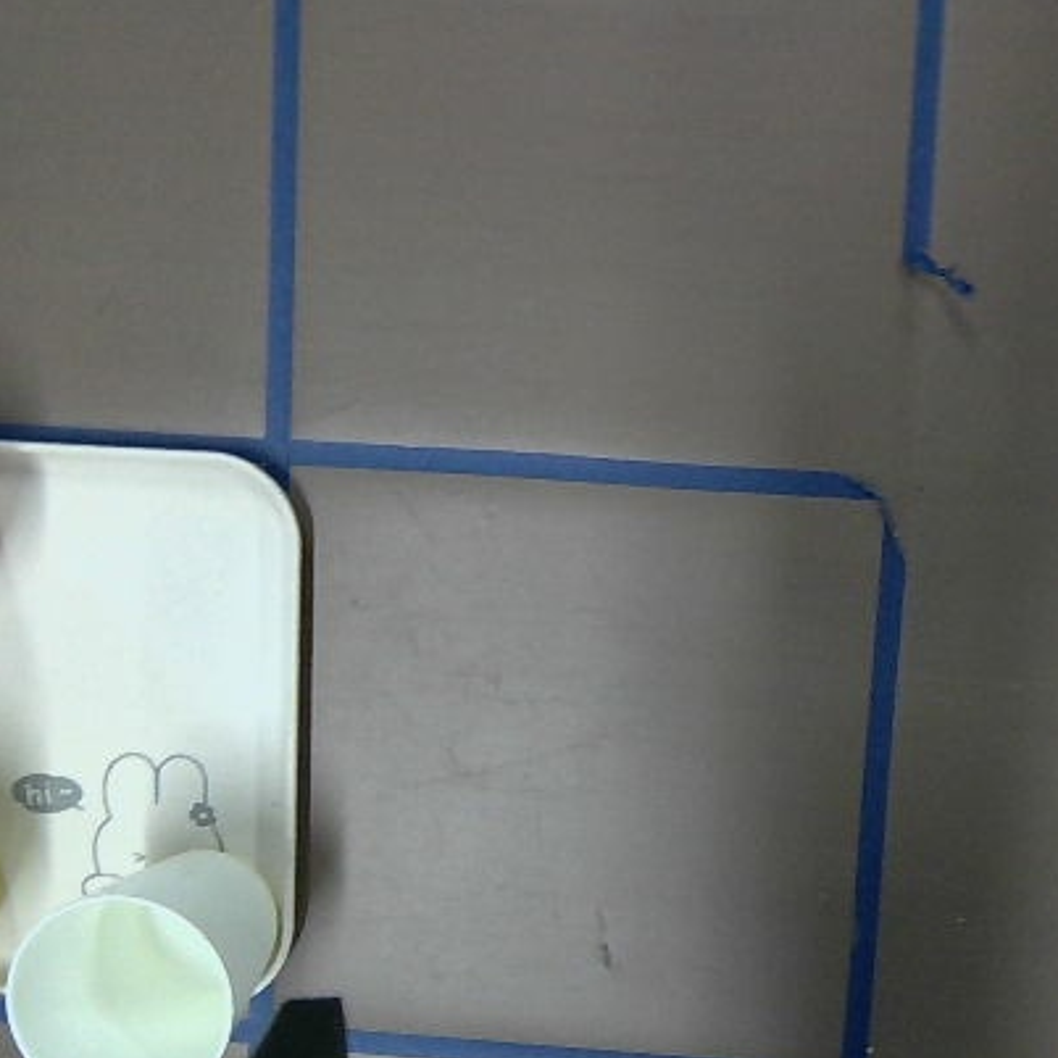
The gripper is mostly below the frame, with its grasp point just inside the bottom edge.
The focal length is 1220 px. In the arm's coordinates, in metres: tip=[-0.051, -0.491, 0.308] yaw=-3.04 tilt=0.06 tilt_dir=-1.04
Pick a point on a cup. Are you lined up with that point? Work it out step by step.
Cup: at (135, 980)
Where the gripper would land: (696, 684)
Offset right in the image: about -0.222 m
Offset up in the image: about -0.110 m
Image right, in the arm's axes = (cos(yaw), sin(yaw)) = (cos(-3.04), sin(-3.04)) = (-0.995, -0.101)
Image up, in the arm's axes = (-sin(yaw), cos(yaw)) = (0.101, -0.995)
Move = offset right * image right + offset up * image up = -0.222 * (-0.995, -0.101) + (-0.110) * (0.101, -0.995) = (0.210, 0.132) m
New position = tip + move = (-0.051, -0.491) + (0.210, 0.132) = (0.159, -0.359) m
Distance to move = sqrt(0.210^2 + 0.132^2) = 0.248 m
Lined up (within 0.02 m)? 0.248 >= 0.02, so no
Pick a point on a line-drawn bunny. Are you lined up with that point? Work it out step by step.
Line-drawn bunny: at (159, 809)
Where the gripper would land: (696, 684)
Offset right in the image: about -0.217 m
Offset up in the image: about -0.046 m
Image right, in the arm's axes = (cos(yaw), sin(yaw)) = (cos(-3.04), sin(-3.04)) = (-0.995, -0.101)
Image up, in the arm's axes = (-sin(yaw), cos(yaw)) = (0.101, -0.995)
Move = offset right * image right + offset up * image up = -0.217 * (-0.995, -0.101) + (-0.046) * (0.101, -0.995) = (0.211, 0.068) m
New position = tip + move = (-0.051, -0.491) + (0.211, 0.068) = (0.160, -0.423) m
Distance to move = sqrt(0.211^2 + 0.068^2) = 0.222 m
Lined up (within 0.02 m)? 0.222 >= 0.02, so no
